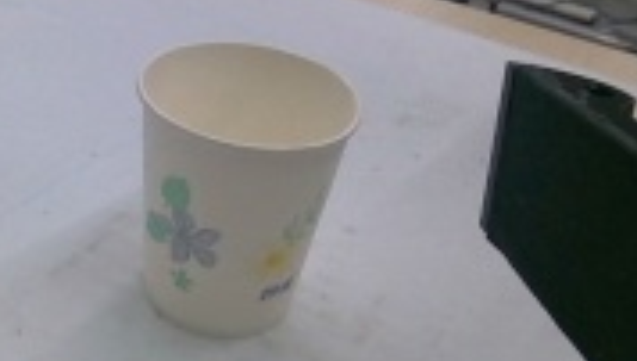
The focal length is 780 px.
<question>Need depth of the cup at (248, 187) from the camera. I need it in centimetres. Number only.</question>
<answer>22.4</answer>
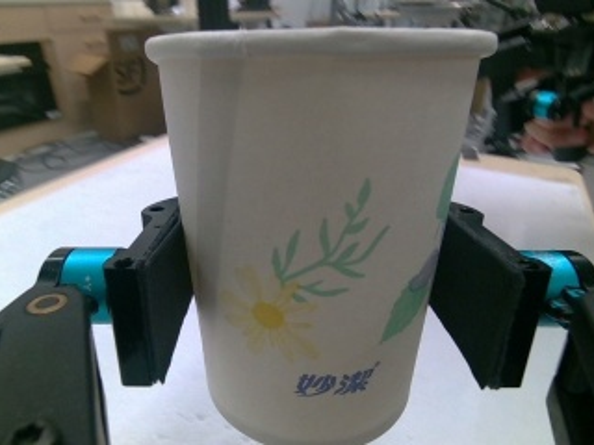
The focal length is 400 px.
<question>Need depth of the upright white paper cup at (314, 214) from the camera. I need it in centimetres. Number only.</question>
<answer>6.2</answer>
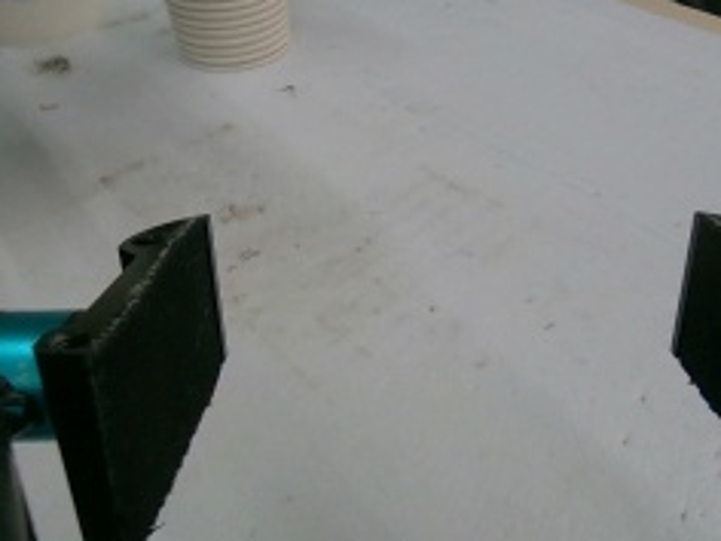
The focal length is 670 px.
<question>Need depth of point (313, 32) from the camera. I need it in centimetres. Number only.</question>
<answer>44.9</answer>
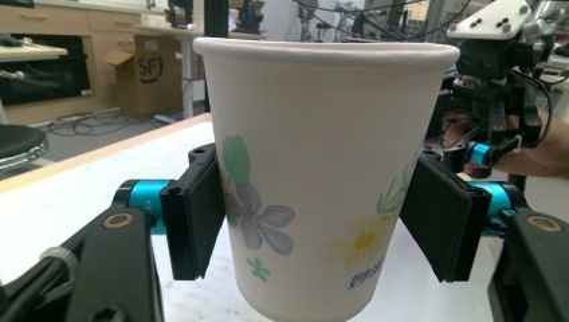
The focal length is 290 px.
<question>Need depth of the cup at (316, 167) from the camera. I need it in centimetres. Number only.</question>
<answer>5.9</answer>
